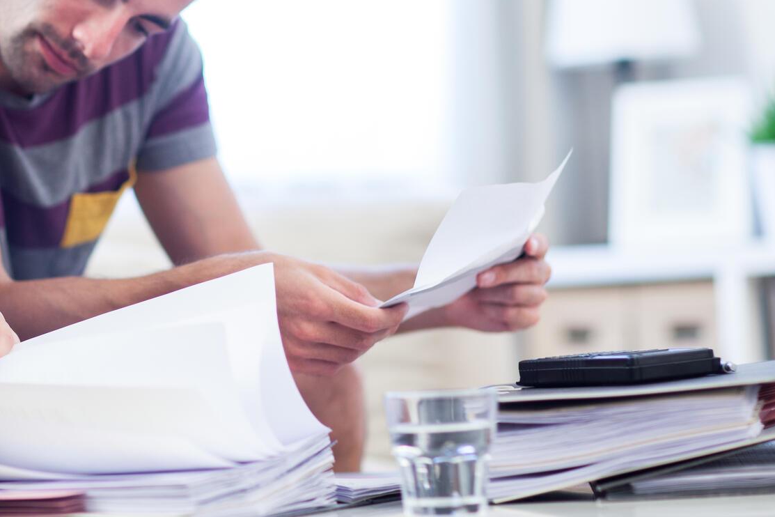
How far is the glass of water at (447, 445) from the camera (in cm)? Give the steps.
Opposite edges: (436, 391), (436, 516)
Actual span ≈ 9.8 cm
Span in pixels = 516 − 391 = 125 px
Focal length ≈ 2800 px
Depth = focal length × actual span ÷ span in pixels = 2800 × 9.8 ÷ 125 = 219.5 cm
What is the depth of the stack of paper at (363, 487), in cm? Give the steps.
Opposite edges: (334, 490), (401, 487)
Actual span ≈ 5.5 cm
Span in pixels = √((401 − 334)² + (490 − 487)²) = 67 px
Depth = focal length × actual span ÷ span in pixels = 2800 × 5.5 ÷ 67 = 229.9 cm
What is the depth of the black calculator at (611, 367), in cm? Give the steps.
Opposite edges: (518, 379), (729, 367)
Actual span ≈ 17.7 cm
Span in pixels = √((729 − 518)² + (379 − 367)²) = 211 px
Depth = focal length × actual span ÷ span in pixels = 2800 × 17.7 ÷ 211 = 234.9 cm
